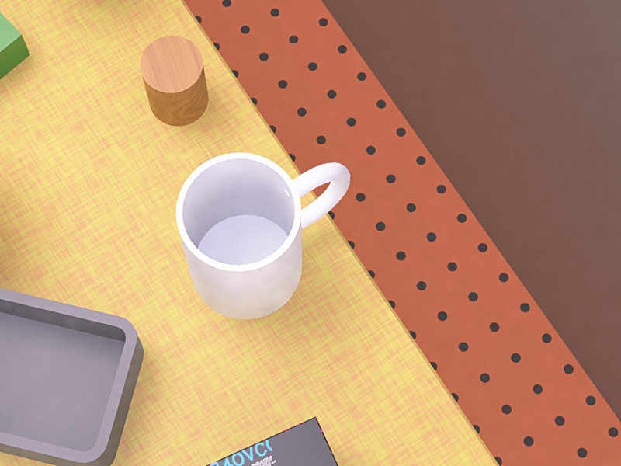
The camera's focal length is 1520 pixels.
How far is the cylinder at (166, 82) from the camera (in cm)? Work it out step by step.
True span ≈ 3.5 cm
Opposite edges: (145, 88), (204, 73)
Apparent span = √((204 − 145)² + (88 − 73)²) = 61 px
Depth = focal length × true span ÷ apparent span = 1520 × 3.5 ÷ 61 = 87.2 cm
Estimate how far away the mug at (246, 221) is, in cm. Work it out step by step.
True span ≈ 7.3 cm
Opposite edges: (182, 188), (301, 249)
Apparent span = √((301 − 182)² + (249 − 188)²) = 134 px
Depth = focal length × true span ÷ apparent span = 1520 × 7.3 ÷ 134 = 82.8 cm
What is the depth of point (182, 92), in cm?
86.3
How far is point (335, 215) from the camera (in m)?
1.61
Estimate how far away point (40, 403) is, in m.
0.85
